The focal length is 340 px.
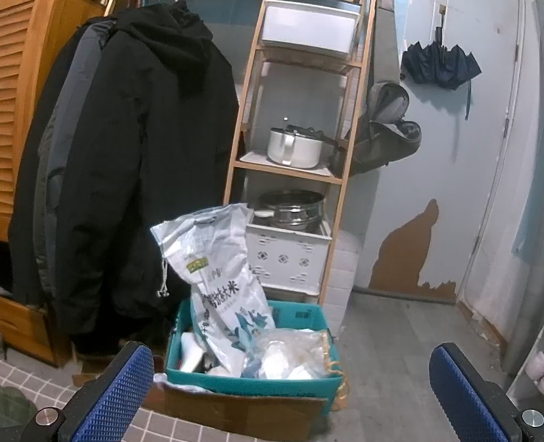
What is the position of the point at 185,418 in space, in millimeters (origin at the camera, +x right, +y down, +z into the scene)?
(-190, 408, 601)

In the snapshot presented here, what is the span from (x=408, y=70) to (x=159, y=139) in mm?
1273

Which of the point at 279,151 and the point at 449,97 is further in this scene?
the point at 449,97

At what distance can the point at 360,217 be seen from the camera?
116.5 cm

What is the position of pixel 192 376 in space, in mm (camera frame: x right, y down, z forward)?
(-151, 283, 561)

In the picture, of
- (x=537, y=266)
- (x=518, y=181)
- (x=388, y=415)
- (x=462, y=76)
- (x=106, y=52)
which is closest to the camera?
(x=106, y=52)

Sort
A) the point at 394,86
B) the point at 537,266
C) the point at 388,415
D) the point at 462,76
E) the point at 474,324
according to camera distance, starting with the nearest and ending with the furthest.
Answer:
the point at 394,86 → the point at 388,415 → the point at 537,266 → the point at 462,76 → the point at 474,324

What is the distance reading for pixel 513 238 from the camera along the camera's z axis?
140.4 centimetres

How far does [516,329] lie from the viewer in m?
1.145

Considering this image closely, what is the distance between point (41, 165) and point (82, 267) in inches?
9.61

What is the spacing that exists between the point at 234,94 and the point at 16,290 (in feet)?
2.791

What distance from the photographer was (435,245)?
1.669 m

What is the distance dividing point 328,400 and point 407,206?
4.102 ft

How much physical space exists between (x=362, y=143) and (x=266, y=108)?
0.370 metres

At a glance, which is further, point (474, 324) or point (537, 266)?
point (474, 324)

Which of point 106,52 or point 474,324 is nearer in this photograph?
point 106,52

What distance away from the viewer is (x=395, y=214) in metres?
1.639

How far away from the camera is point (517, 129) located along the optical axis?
4.545ft

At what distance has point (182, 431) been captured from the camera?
1.323ft

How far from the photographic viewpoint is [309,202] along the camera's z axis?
96.0cm

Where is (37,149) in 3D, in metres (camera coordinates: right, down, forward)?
(-0.534, -0.174, 0.617)

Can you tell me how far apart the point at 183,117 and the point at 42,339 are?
780mm

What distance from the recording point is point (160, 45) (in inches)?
25.93
